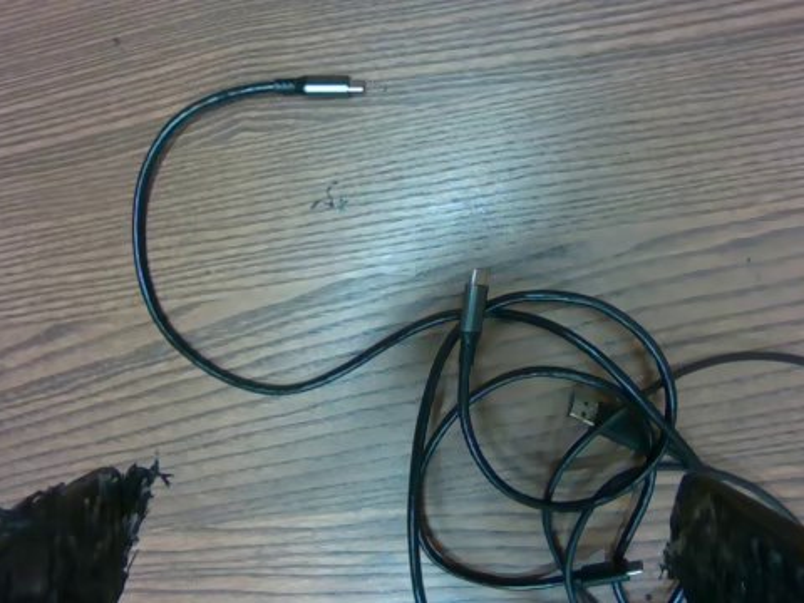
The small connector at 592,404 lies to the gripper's right.
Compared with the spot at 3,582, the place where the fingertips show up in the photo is higher.
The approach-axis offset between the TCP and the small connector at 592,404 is 15cm.
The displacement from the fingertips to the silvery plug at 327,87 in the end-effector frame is 4cm left, 6cm up and 21cm forward.
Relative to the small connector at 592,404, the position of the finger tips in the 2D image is lower.
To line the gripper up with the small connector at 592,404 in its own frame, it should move 9cm right and 9cm down.
